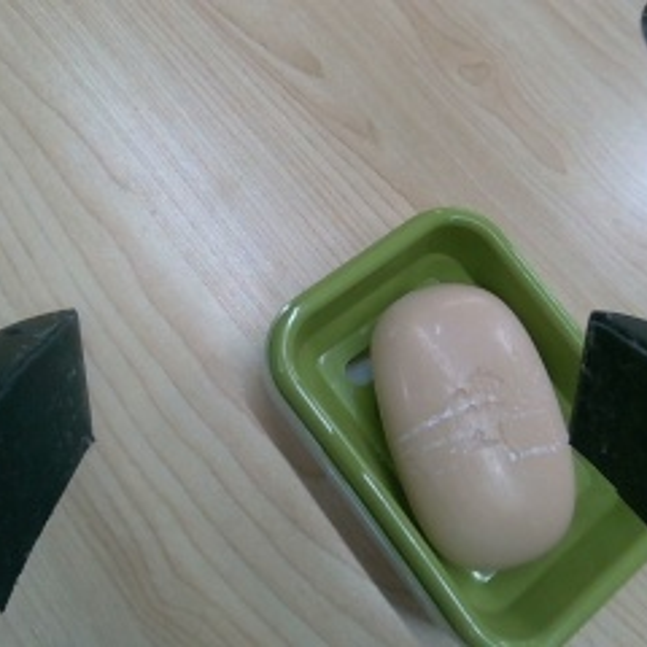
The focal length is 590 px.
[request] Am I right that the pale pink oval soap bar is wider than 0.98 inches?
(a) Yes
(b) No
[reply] a
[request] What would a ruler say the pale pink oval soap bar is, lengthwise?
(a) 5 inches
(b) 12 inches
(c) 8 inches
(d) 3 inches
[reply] d
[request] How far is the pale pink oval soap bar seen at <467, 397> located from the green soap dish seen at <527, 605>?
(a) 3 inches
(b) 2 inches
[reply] a
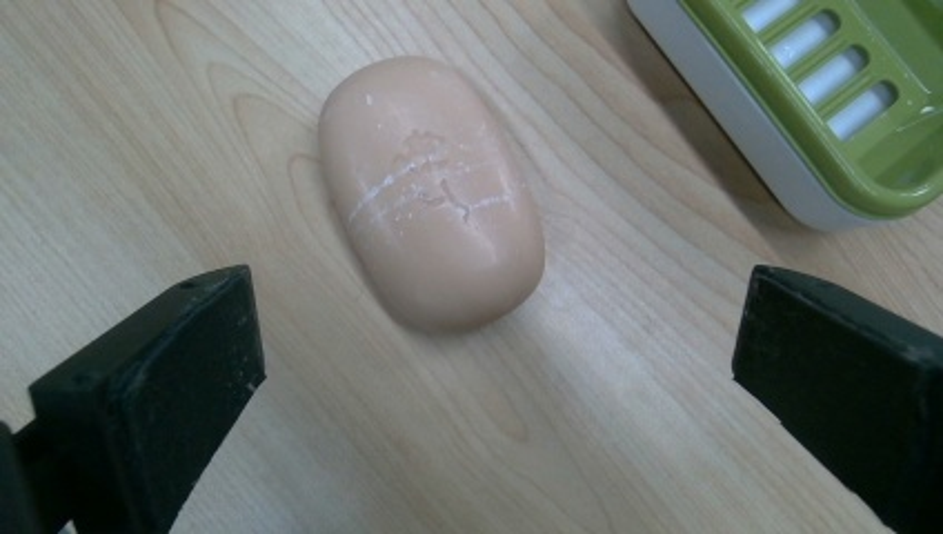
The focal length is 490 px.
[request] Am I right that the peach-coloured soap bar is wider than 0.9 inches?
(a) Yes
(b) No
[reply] a
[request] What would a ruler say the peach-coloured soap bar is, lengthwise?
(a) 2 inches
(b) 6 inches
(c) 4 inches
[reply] c
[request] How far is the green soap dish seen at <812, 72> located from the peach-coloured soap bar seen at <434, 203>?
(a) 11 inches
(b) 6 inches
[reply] b
